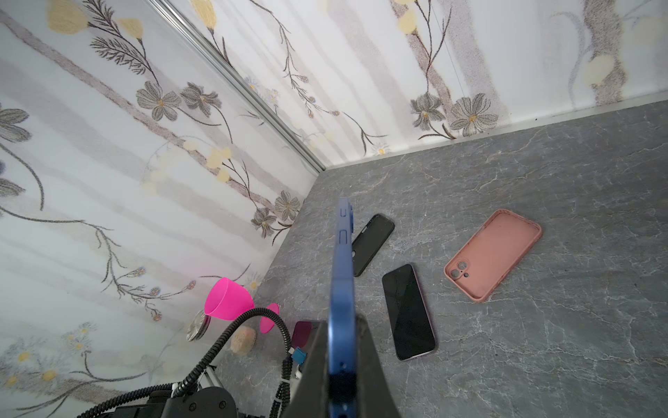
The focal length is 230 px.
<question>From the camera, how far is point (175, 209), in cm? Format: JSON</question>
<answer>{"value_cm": 67.2}</answer>
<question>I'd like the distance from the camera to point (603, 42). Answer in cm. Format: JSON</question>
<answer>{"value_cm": 37.4}</answer>
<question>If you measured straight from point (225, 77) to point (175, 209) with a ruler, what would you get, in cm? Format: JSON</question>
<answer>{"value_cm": 41.7}</answer>
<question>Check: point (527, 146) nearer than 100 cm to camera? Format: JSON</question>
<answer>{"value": true}</answer>
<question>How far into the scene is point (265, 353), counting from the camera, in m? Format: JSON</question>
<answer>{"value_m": 0.590}</answer>
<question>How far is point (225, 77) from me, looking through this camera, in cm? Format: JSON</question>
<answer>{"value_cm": 75.7}</answer>
